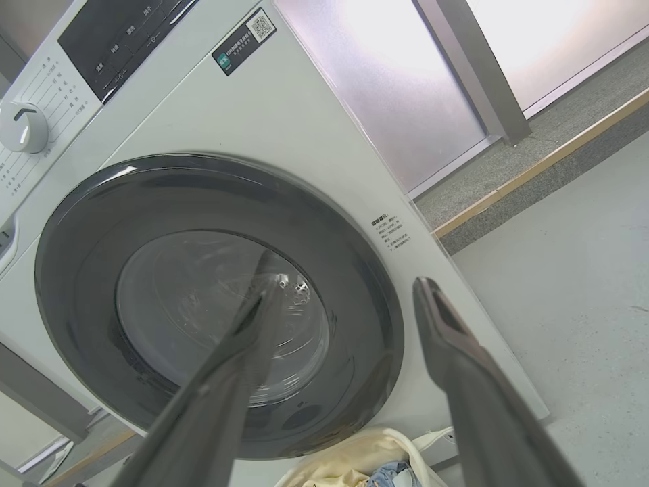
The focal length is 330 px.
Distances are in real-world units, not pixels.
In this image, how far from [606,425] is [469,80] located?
46.15 inches

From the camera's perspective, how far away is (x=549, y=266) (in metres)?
0.805

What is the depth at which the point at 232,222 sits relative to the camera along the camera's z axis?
0.384m

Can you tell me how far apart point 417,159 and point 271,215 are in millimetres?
1183

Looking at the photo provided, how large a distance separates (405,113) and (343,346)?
116.2cm

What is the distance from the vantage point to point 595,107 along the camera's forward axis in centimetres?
101.1

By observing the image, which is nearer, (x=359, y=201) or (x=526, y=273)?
(x=359, y=201)

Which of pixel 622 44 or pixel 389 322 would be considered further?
pixel 622 44

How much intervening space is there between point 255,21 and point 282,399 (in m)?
0.506

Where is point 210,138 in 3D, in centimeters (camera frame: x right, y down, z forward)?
(-12.5, -11.5, 37.0)

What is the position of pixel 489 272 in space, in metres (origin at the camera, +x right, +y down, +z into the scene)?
(0.476, 0.086, 0.936)

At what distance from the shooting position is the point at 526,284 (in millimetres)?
811

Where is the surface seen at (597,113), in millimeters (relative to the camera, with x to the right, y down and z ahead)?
(868, -416, 978)

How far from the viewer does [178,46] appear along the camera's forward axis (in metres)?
0.340

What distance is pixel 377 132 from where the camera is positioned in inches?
53.66

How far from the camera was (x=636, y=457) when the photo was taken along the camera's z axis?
0.417 m

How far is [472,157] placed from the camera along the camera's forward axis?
1314 mm

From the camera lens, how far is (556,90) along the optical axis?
3.955 ft

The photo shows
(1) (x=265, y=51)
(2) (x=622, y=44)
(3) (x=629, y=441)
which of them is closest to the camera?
(1) (x=265, y=51)

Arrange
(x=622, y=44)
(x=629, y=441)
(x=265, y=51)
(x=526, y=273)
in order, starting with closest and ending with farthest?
(x=265, y=51)
(x=629, y=441)
(x=526, y=273)
(x=622, y=44)

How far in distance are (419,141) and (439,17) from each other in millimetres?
446

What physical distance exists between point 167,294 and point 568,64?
1.527 meters
